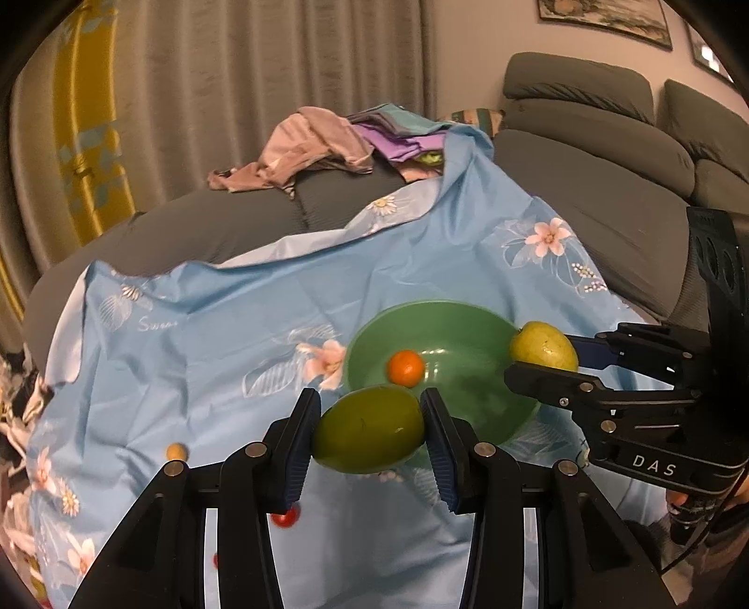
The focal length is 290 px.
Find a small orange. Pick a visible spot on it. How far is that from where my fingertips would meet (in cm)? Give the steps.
Where the fingertips would meet: at (372, 396), depth ≈ 13.1 cm
Small orange: at (407, 364), depth ≈ 33.0 cm
Ahead = object depth - fingertip depth = 33.0 - 13.1 = 19.9 cm
Right of the fingertips ≈ 3.9 cm
Down from the fingertips ≈ 1.6 cm
Total distance = √(ahead² + right² + down²) = √(19.9² + 3.9² + 1.6²) = 20.3 cm
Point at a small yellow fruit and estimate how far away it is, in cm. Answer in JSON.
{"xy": [539, 343], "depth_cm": 13.3}
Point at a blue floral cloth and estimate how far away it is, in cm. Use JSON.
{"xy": [196, 356], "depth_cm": 39.7}
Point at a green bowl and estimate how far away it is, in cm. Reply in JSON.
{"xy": [461, 341], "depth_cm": 36.9}
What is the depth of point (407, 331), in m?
0.363
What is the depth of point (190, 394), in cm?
32.5
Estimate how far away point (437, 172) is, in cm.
66.6
